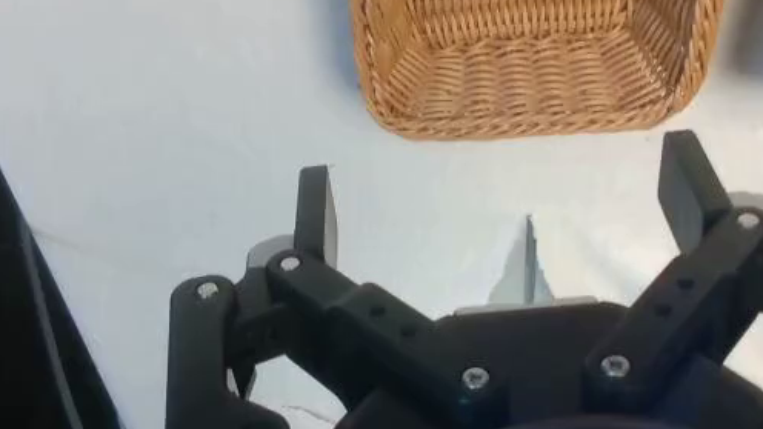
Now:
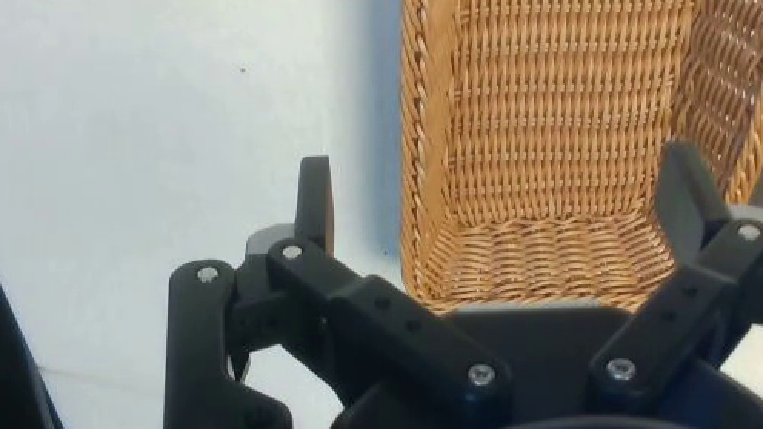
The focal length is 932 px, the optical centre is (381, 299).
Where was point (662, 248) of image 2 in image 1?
[645, 65]
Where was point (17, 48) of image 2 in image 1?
out of view
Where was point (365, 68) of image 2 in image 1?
out of view
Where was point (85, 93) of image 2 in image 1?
out of view
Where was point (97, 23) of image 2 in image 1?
out of view
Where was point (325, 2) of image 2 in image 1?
out of view
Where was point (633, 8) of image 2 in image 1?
out of view
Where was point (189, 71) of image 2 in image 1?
out of view
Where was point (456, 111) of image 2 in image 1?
out of view
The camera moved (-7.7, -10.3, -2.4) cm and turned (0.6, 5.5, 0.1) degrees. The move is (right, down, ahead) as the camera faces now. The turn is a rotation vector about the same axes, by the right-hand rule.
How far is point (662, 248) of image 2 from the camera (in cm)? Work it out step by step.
Match in image 1: (645, 65)
Lens distortion: small
Without the rotation = (645, 65) rotated by (-0.6, -5.5, -0.1) degrees = (550, 80)
Shift in y = 80 - 248 = -168 px
Pixels from centre = 80 - 299 = -219 px
Depth = (focal length * move down - pixels from centre * move ahead) / shift = (932 * (-10.3) - (-219) * (-2.4)) / (-168) = (-9599.6 - 525.6) / (-168) = -10125.2 / (-168) = 60.3 cm
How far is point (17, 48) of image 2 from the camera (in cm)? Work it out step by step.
Match in image 1: out of view, so can't triangulate
Estimated depth ≈ 51.4 cm
